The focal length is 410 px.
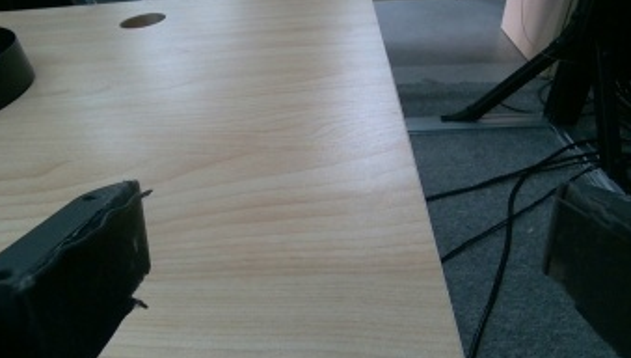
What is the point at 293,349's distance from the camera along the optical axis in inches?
5.38

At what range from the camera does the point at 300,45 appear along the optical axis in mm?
342

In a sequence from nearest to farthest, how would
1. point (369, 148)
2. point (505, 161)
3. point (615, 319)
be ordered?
point (615, 319)
point (369, 148)
point (505, 161)

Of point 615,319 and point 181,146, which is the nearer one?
point 615,319

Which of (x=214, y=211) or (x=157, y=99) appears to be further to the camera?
(x=157, y=99)

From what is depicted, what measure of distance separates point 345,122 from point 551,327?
815mm

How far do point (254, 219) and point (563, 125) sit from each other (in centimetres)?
141.5

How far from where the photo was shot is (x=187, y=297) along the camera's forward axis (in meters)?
0.156

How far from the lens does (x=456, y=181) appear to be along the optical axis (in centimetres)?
116.5

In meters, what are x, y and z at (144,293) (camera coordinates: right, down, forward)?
(-0.067, 0.045, 0.158)

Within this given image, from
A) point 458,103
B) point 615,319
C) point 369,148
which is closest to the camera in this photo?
point 615,319

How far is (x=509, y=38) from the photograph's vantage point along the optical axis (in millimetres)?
1909

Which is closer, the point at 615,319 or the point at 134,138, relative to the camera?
the point at 615,319

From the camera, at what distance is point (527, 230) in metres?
1.021

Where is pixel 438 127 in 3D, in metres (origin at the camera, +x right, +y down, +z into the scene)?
(0.417, -0.174, 1.374)

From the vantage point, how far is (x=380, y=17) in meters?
2.264

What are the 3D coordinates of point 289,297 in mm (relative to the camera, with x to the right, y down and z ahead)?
(-10, 44, 152)

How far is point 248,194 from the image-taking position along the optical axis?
19.9 centimetres

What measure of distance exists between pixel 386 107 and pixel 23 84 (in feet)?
0.928

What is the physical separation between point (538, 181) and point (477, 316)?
49.8 cm

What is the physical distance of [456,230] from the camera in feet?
3.409

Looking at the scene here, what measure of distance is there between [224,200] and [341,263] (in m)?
0.069

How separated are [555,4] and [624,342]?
1.760 meters
